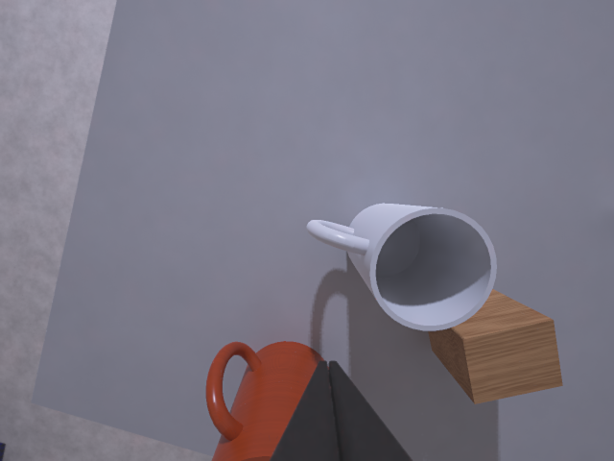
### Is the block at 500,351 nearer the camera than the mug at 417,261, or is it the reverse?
The block.

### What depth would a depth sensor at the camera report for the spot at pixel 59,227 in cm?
Approx. 112.4 cm.

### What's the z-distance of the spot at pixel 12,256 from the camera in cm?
Approx. 114.1 cm.

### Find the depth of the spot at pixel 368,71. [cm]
Approx. 22.4 cm.

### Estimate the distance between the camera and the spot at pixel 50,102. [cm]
Approx. 106.4 cm.

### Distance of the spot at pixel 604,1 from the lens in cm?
Approx. 21.6 cm.

